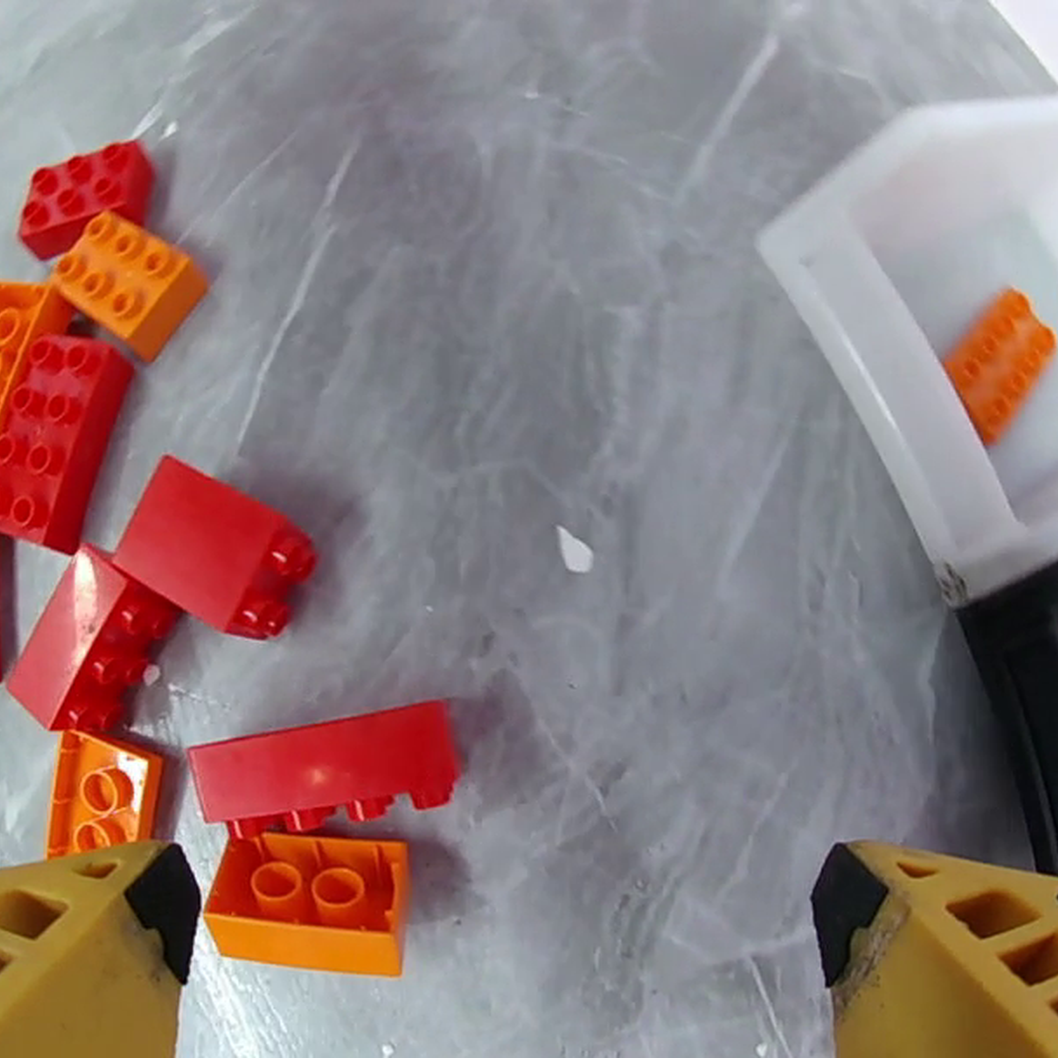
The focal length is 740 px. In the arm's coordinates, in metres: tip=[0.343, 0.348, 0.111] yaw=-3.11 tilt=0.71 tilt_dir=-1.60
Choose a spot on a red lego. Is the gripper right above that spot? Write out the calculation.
Red lego: at (73, 380)
Where the gripper would land: (489, 802)
Offset right in the image ≈ -0.126 m
Offset up in the image ≈ 0.117 m
Image right, in the arm's axes = (cos(yaw), sin(yaw)) = (cos(-3.11), sin(-3.11)) = (-1.000, -0.032)
Image up, in the arm's axes = (-sin(yaw), cos(yaw)) = (0.032, -1.000)
Move = offset right × image right + offset up × image up = -0.126 × (-1.000, -0.032) + 0.117 × (0.032, -1.000) = (0.130, -0.113) m
Target = tip + move = (0.343, 0.348) + (0.130, -0.113) = (0.473, 0.235) m
Distance to move = √(0.130² + (-0.113)²) = 0.172 m
Lined up (within 0.02 m)? 0.172 ≥ 0.02, so no
